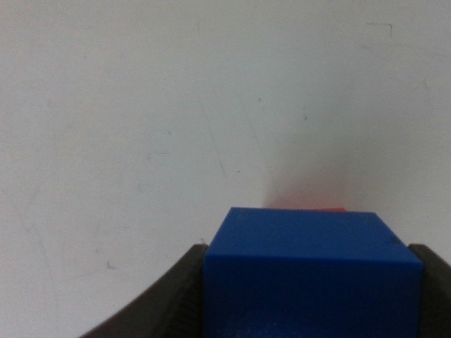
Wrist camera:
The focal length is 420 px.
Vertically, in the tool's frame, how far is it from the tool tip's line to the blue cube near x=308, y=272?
up 0.2 cm
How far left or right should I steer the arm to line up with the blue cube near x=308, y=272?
right 0.1 cm
